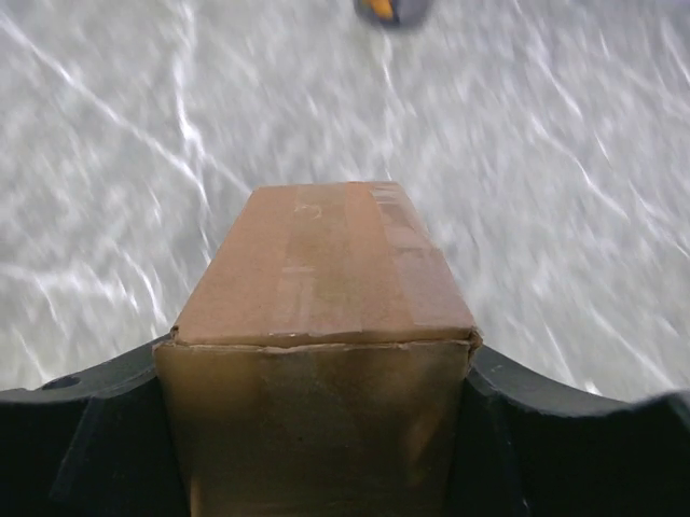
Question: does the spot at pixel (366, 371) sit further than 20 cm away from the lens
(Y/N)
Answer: N

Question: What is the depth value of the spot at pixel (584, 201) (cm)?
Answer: roughly 34.6 cm

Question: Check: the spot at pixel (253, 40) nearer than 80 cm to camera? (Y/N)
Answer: Y

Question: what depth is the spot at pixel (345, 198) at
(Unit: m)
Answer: roughly 0.147 m

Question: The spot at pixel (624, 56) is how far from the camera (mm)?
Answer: roughly 407 mm

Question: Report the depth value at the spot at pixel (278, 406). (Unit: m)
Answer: roughly 0.081 m

